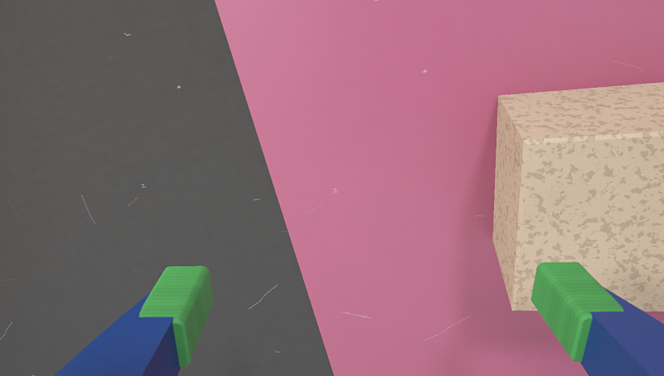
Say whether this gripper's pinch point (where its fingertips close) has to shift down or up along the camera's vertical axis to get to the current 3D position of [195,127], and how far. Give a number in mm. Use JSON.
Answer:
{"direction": "up", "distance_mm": 45}

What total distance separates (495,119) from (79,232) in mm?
178

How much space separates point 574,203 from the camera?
117 millimetres

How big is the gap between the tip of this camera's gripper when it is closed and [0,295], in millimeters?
215

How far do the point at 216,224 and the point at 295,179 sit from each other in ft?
0.137

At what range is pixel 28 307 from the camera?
0.229 metres

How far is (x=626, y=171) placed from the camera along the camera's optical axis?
4.36 inches

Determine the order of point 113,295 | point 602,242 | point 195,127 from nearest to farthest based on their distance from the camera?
point 602,242 → point 195,127 → point 113,295

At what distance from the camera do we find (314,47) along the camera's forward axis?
146 mm

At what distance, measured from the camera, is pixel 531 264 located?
5.01 inches

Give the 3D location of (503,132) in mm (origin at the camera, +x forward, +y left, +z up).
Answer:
(137, -52, 17)

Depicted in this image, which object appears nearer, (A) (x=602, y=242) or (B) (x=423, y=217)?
(A) (x=602, y=242)

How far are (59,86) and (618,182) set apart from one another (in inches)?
7.20

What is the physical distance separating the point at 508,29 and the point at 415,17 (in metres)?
0.028

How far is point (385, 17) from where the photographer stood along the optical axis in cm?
13.8

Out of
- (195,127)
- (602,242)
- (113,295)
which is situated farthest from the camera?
(113,295)

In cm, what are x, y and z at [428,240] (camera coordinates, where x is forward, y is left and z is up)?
(17.4, -3.7, -2.0)

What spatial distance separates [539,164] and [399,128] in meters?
0.053

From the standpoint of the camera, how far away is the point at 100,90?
0.165 m

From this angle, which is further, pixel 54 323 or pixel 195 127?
pixel 54 323

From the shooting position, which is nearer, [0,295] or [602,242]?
[602,242]

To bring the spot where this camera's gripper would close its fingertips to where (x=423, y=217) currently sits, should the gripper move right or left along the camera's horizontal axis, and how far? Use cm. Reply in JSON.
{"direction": "right", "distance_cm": 2.5}

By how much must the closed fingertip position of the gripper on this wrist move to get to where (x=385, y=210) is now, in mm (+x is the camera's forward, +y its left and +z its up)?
(62, -10, 15)

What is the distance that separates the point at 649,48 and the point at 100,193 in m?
0.200

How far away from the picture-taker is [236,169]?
0.172 metres

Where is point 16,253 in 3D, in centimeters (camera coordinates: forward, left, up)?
(21.2, 14.8, -3.1)

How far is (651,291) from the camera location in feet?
0.412
